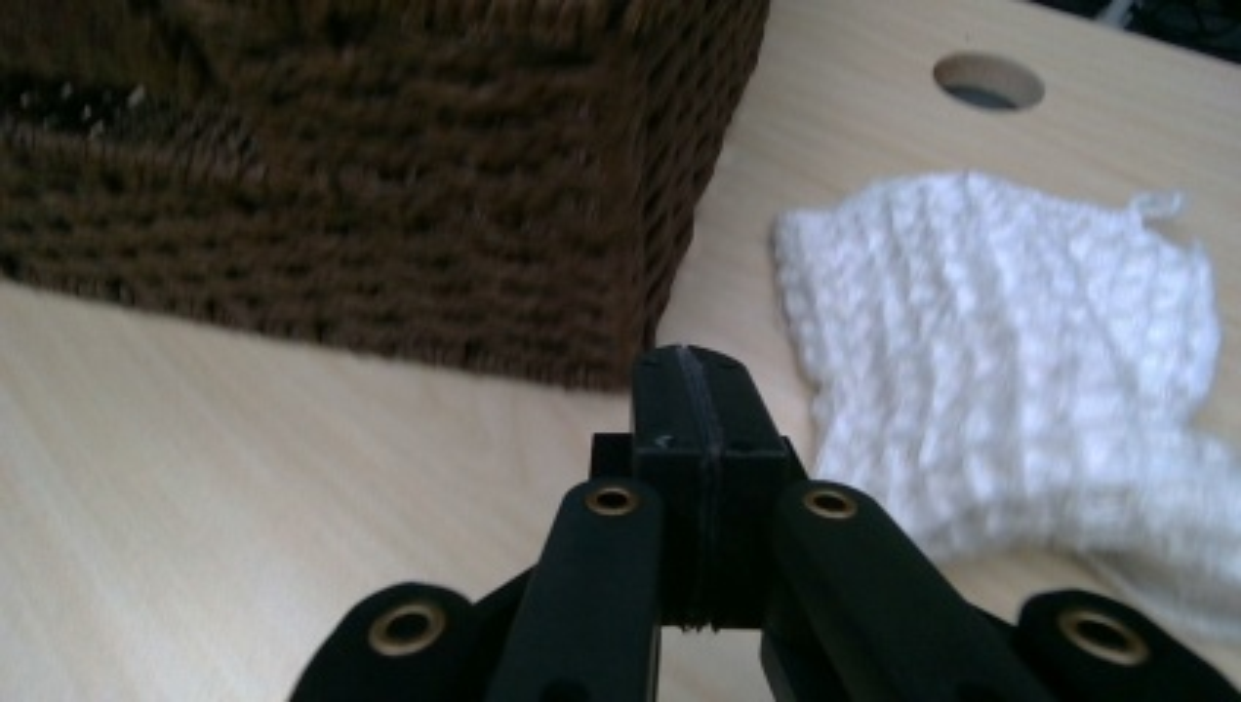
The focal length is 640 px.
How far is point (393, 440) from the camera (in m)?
0.194
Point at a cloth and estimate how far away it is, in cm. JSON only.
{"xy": [1011, 381], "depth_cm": 16.0}
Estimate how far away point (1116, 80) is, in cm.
29.7
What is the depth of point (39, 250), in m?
0.216
